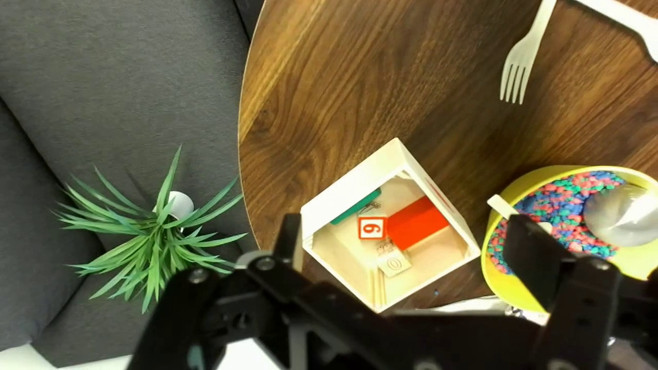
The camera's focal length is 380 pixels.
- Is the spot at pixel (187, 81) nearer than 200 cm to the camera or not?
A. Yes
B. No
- A. Yes
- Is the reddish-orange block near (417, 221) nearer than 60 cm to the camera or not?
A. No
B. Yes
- B. Yes
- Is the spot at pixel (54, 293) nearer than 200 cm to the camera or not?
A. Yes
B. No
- A. Yes
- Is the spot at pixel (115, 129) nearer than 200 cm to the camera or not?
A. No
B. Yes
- B. Yes
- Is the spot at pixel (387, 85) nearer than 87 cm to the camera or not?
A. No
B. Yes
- B. Yes
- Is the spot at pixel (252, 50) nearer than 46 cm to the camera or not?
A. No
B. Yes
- B. Yes
